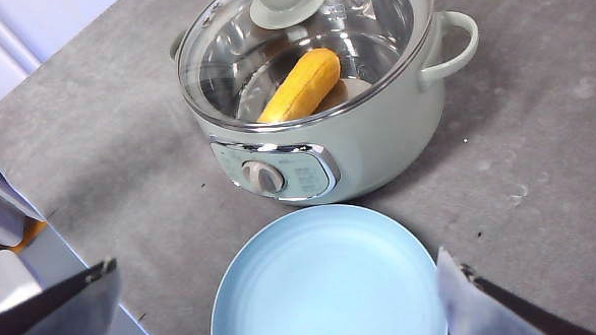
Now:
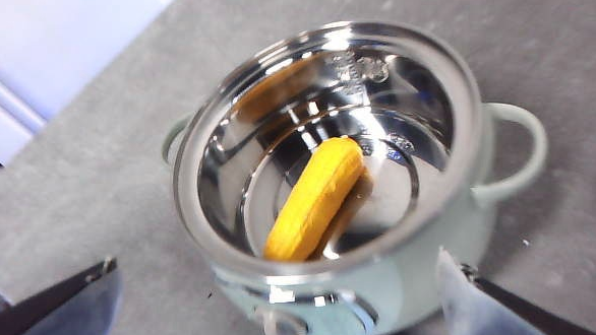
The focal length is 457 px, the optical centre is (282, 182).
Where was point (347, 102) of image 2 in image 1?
[331, 26]
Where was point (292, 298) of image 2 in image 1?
[275, 148]
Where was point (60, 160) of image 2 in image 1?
[69, 82]
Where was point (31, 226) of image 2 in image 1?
[41, 135]
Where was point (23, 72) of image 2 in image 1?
[27, 17]
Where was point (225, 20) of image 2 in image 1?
out of view
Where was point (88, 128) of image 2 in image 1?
[96, 55]
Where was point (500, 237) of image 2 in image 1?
[447, 137]
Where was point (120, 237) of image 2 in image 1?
[124, 142]
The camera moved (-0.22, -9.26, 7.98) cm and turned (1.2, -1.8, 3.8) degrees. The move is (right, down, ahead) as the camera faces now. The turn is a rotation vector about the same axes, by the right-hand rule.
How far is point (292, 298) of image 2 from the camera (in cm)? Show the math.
Same point in image 1: (275, 148)
Lens distortion: small
Corrected for the turn = (275, 148) rotated by (-1.2, 1.8, -3.8) degrees = (287, 158)
Parallax in y = 158 - 298 = -140 px
Pixels from centre = 158 - 182 = -24 px
Depth = (focal length * move down - pixels from centre * move ahead) / parallax = (457 * (-9.26) - (-24) * 7.98) / (-140) = (-4231.82 - (-191.52)) / (-140) = -4040.3 / (-140) = 28.9 cm
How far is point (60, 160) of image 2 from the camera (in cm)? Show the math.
Same point in image 1: (69, 82)
Lens distortion: small
Corrected for the turn = (69, 82) rotated by (-1.2, 1.8, -3.8) degrees = (81, 107)
Parallax in y = 107 - 160 = -53 px
Pixels from centre = 107 - 182 = -75 px
Depth = (focal length * move down - pixels from centre * move ahead) / parallax = (457 * (-9.26) - (-75) * 7.98) / (-53) = (-4231.82 - (-598.5)) / (-53) = -3633.32 / (-53) = 68.6 cm
